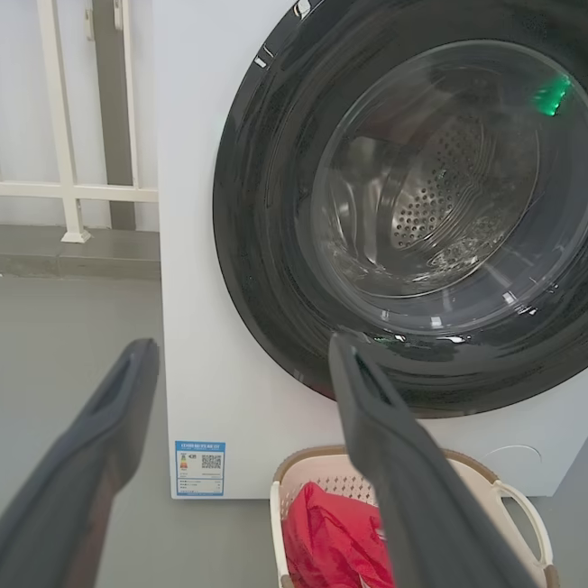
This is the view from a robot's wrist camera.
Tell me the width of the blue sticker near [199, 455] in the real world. 0.062 m
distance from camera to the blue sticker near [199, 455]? 0.557 m
